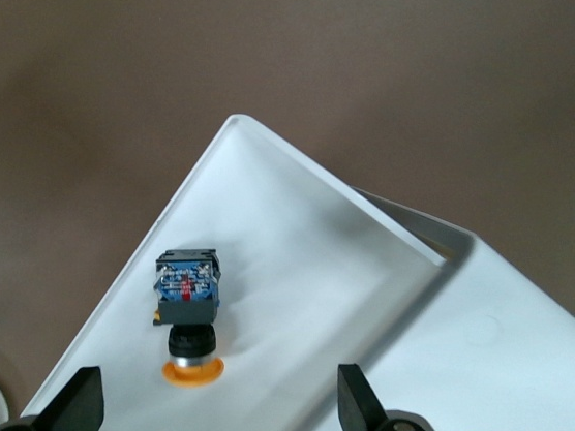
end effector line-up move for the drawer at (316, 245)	Right 6.0 cm; up 3.3 cm.
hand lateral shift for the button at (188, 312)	Left 2.6 cm.
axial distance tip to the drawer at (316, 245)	11.4 cm.
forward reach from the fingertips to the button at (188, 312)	9.4 cm.
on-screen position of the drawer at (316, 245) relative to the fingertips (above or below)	Above.
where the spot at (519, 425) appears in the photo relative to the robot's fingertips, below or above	Below.
